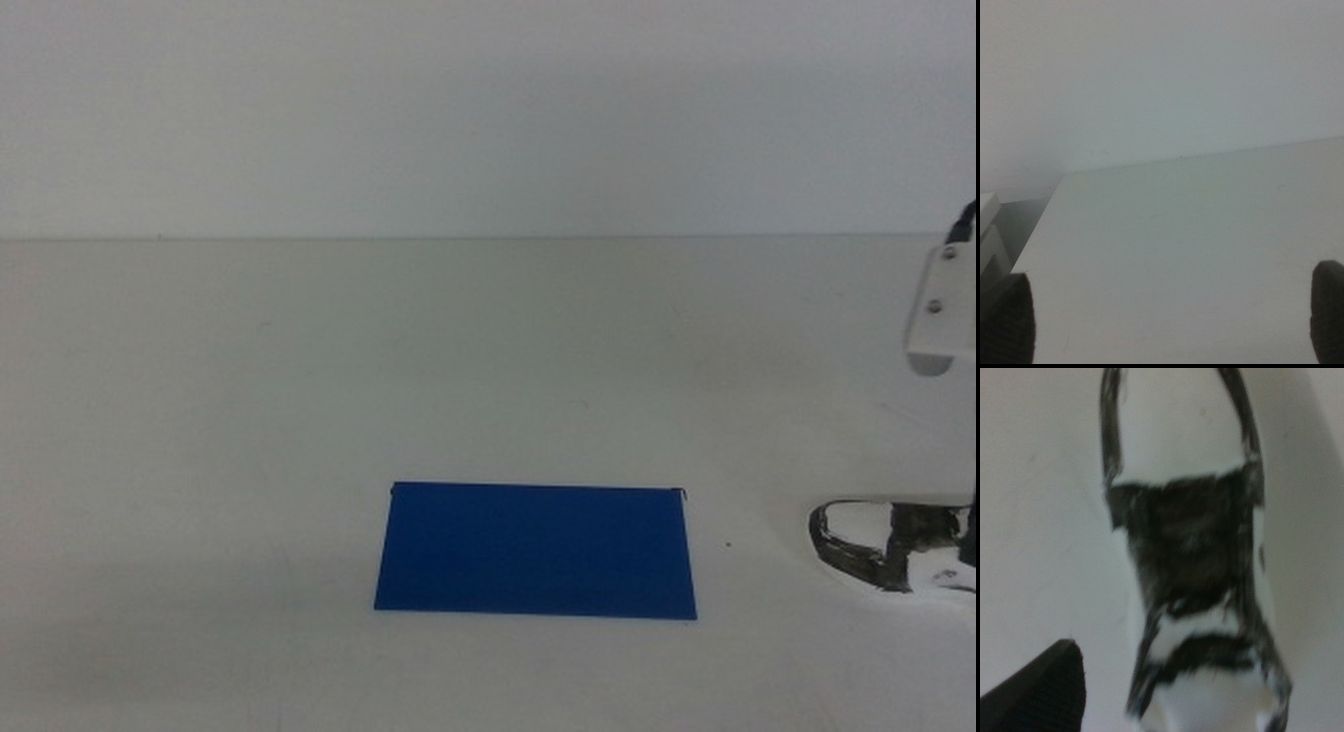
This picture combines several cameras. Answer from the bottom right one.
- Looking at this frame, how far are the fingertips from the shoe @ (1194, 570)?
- Around 0.027 m.
